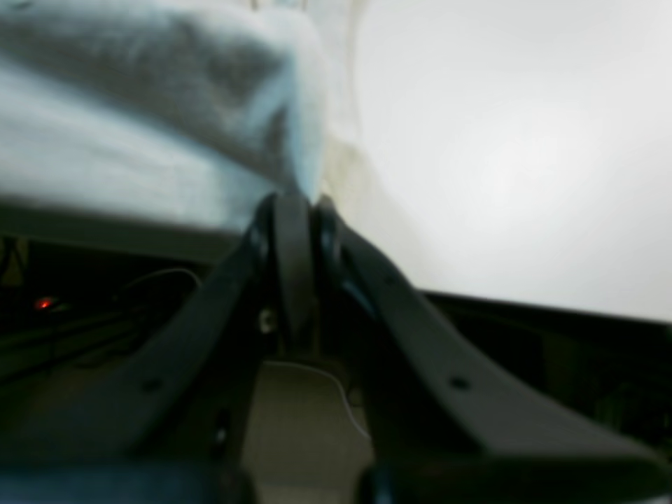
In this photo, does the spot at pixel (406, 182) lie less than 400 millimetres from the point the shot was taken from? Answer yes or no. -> yes
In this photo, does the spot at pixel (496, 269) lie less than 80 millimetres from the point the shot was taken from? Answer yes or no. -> no
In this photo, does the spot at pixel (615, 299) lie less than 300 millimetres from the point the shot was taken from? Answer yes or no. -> yes
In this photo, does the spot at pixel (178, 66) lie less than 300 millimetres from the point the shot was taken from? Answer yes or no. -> yes
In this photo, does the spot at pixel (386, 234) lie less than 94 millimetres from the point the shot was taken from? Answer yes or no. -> no
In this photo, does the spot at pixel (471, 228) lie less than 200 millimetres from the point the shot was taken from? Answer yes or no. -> yes
